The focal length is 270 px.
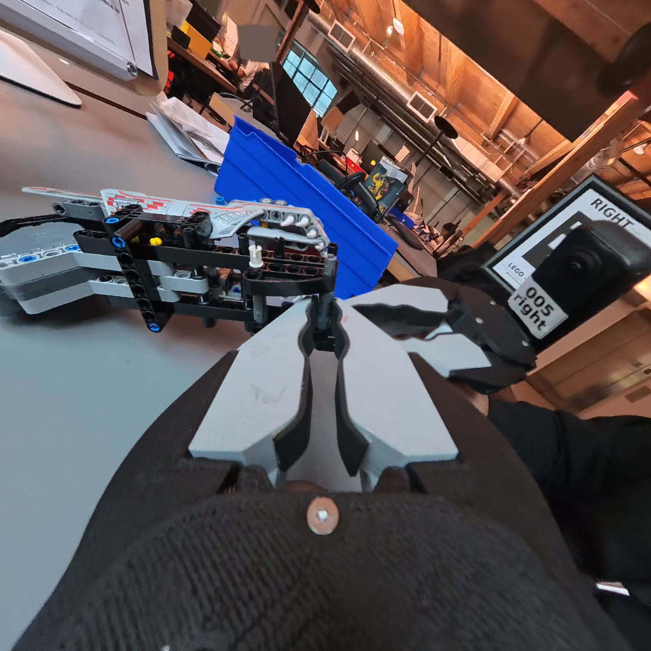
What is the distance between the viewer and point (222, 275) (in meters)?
0.141

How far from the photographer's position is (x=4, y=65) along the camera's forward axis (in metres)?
0.283

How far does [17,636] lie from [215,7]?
7.394 m

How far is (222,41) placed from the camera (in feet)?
13.141

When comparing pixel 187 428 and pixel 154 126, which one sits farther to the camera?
pixel 154 126

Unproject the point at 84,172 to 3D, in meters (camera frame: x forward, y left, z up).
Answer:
(0.249, 0.219, 0.140)

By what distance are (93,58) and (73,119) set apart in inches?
2.64

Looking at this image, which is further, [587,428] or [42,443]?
[587,428]

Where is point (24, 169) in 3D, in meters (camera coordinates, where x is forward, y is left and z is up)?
(0.206, 0.227, 0.117)

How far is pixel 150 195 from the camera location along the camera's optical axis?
0.293 m

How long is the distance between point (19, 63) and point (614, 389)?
6.943 metres

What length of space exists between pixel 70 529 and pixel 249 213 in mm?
143

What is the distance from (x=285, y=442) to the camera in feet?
0.227

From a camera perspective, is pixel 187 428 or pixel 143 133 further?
pixel 143 133

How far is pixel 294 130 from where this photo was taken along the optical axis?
34.74 inches

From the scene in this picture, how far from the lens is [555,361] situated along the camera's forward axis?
4.951m

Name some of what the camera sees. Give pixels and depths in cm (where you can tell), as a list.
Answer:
- grey table (88, 387): 13.3 cm
- blue bin (303, 204)
- lego model (183, 253): 12.3 cm

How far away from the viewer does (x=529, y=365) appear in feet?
0.627
